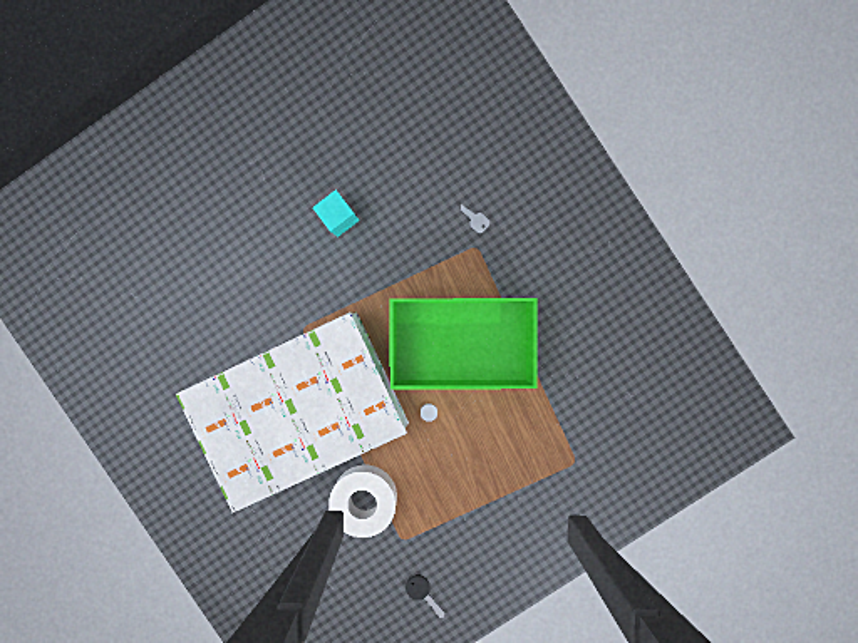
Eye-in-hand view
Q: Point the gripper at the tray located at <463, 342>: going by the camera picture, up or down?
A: up
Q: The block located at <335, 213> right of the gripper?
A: No
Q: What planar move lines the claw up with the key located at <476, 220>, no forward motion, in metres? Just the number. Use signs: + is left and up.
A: (-0.045, 0.161)
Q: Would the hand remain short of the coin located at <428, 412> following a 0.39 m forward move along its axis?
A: No
